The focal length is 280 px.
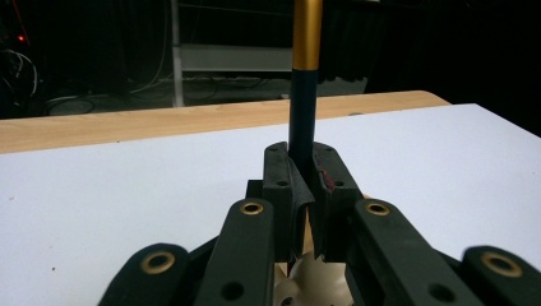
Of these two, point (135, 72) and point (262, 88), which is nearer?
point (135, 72)

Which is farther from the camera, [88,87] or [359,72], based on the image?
[359,72]

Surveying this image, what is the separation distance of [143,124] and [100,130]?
4.8 centimetres

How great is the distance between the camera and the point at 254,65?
1688 mm

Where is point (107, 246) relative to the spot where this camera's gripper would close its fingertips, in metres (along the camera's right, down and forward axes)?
(-0.124, 0.058, 0.080)

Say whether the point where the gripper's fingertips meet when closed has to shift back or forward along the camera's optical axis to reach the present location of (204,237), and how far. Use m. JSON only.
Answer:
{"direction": "forward", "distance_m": 0.096}

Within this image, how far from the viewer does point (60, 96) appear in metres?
1.535

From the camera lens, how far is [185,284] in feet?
0.183

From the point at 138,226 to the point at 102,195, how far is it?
4.7 cm

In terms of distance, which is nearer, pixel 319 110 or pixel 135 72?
pixel 319 110

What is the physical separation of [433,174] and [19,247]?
1.251ft

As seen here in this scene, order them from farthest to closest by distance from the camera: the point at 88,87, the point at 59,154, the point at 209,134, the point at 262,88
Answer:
the point at 262,88
the point at 88,87
the point at 209,134
the point at 59,154

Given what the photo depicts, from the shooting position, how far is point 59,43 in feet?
4.480

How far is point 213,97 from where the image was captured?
1865mm

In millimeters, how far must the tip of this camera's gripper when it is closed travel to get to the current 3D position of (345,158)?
216

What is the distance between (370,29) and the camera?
214.1 centimetres

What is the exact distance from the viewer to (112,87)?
4.664 ft

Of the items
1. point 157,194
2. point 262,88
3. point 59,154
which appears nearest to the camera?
point 157,194

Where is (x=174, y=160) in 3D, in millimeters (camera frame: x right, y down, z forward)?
(-96, 6, 275)

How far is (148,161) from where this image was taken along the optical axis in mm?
267

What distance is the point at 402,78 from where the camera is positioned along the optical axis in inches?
53.35

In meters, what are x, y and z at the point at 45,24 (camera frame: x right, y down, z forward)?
(-1.093, -0.624, 1.333)

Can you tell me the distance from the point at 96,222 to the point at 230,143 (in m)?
0.148

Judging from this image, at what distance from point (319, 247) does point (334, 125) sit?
0.310 meters

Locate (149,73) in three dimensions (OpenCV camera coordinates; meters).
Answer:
(-0.699, -0.464, 1.594)

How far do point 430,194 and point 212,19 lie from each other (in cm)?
147.4

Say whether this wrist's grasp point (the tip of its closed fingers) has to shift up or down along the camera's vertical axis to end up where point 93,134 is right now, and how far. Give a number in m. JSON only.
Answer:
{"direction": "up", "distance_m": 0.029}
